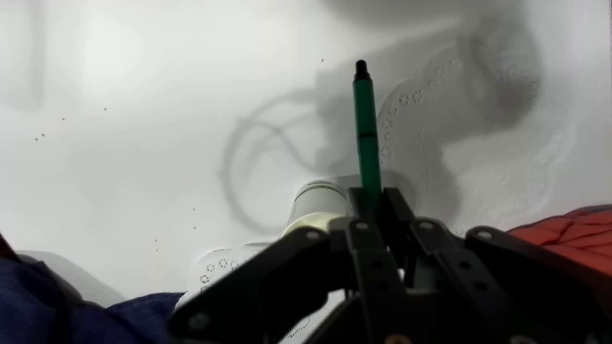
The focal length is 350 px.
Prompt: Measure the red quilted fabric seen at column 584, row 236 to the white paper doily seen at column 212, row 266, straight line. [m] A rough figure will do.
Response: 0.45 m

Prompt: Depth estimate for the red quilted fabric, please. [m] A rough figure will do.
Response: 0.40 m

